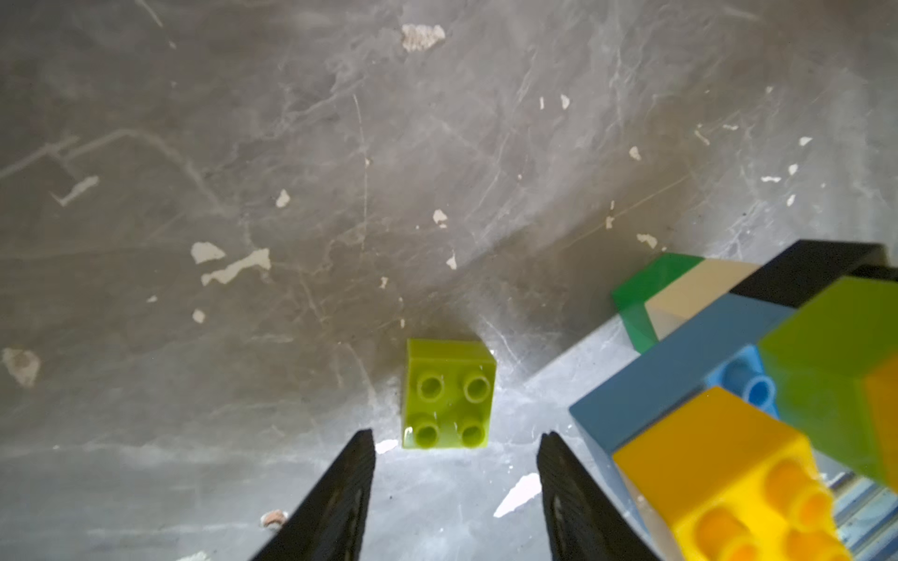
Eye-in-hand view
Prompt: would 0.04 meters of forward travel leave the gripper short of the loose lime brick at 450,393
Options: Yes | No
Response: No

